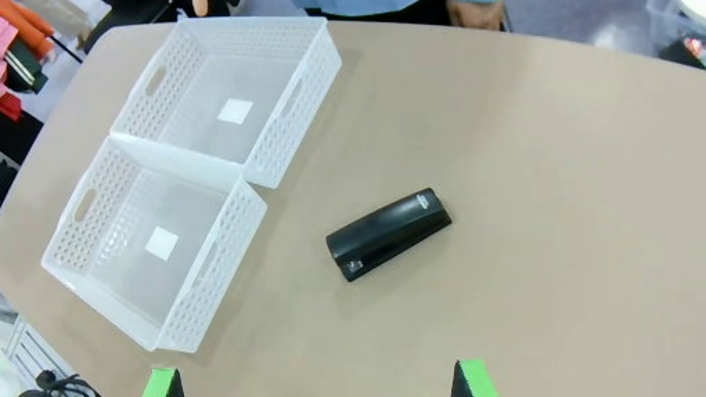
How long is the stapler physically? Report lengths in millimetres. No need to be exact. Digits only. 110
